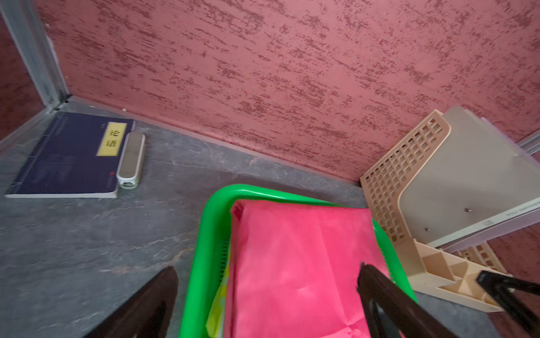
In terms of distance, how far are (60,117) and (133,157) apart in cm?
18.4

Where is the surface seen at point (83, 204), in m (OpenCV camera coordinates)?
(-0.305, 0.057, 0.313)

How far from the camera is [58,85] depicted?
42.4cm

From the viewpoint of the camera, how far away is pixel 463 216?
38.6cm

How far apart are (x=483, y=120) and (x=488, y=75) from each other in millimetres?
97

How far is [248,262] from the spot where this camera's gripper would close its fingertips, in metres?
0.172

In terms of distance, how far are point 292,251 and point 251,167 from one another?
0.272 m

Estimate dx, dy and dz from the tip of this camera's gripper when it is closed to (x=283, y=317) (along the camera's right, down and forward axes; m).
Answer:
(0.018, 0.120, 0.135)

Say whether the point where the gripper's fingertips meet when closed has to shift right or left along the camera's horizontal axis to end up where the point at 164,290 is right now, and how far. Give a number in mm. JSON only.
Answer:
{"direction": "left", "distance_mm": 46}

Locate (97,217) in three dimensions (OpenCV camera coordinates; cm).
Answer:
(-27.9, 7.6, 31.0)

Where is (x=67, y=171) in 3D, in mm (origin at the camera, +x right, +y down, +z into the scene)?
(-344, 6, 323)

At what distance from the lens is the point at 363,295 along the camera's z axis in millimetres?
91

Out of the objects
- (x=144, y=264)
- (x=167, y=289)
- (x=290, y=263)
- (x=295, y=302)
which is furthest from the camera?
(x=144, y=264)

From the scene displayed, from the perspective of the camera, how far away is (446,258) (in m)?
0.455

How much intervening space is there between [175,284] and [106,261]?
0.279 m

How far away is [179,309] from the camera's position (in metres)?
0.280

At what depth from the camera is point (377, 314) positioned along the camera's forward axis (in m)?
0.082

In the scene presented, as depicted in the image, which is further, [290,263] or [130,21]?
[130,21]

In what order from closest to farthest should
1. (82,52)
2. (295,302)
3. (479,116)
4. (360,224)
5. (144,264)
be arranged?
1. (295,302)
2. (144,264)
3. (360,224)
4. (82,52)
5. (479,116)

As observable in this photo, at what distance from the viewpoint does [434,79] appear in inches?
16.92

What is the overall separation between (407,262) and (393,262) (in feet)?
0.320

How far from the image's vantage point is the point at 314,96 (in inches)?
18.15

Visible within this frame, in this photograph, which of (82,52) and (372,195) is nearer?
(82,52)

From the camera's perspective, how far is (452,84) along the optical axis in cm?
43.7

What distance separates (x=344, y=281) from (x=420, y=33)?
0.450 metres

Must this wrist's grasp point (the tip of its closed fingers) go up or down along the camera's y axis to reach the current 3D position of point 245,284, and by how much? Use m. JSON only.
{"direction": "down", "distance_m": 0.088}

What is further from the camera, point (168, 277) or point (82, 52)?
point (82, 52)
